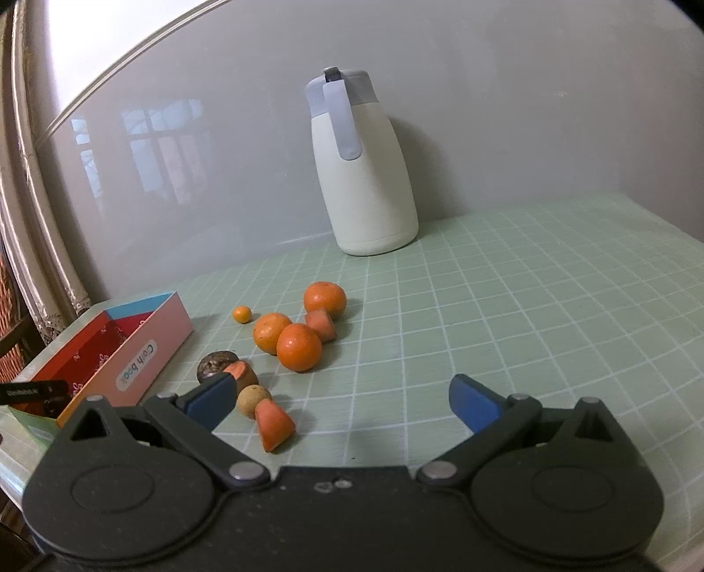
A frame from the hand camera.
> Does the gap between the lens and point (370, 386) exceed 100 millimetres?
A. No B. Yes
B
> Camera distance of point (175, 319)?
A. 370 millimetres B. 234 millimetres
A
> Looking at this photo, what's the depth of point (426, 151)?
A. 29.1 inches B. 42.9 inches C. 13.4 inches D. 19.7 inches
D
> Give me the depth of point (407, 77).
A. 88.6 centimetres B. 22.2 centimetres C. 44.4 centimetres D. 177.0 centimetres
C
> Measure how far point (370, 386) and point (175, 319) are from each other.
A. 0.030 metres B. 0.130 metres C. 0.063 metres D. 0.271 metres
D
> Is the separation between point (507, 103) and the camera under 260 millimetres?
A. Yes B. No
B
